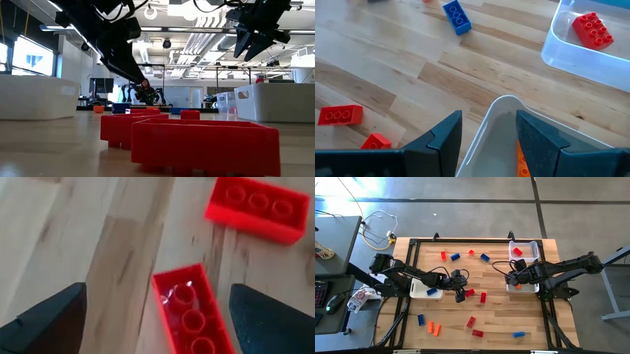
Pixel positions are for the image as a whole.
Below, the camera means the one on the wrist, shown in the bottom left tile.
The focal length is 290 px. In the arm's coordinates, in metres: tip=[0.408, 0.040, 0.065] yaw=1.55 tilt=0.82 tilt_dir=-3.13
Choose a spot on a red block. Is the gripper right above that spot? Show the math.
Red block: pixel (195, 335)
Where the gripper would land: (158, 335)
Error right in the image: about 0.020 m
Error up in the image: about -0.004 m
Image right, in the arm's axes = (cos(yaw), sin(yaw)) = (cos(1.55), sin(1.55)) = (0.021, 1.000)
Image up, in the arm's axes = (-sin(yaw), cos(yaw)) = (-1.000, 0.021)
Move = error right * image right + error up * image up = 0.020 * (0.021, 1.000) + (-0.004) * (-1.000, 0.021) = (0.004, 0.020) m
New position = tip + move = (0.408, 0.040) + (0.004, 0.020) = (0.412, 0.060) m
Length of the move = sqrt(0.004^2 + 0.020^2) = 0.02040 m
Lined up (within 0.02 m)? 0.02040 >= 0.02, so no
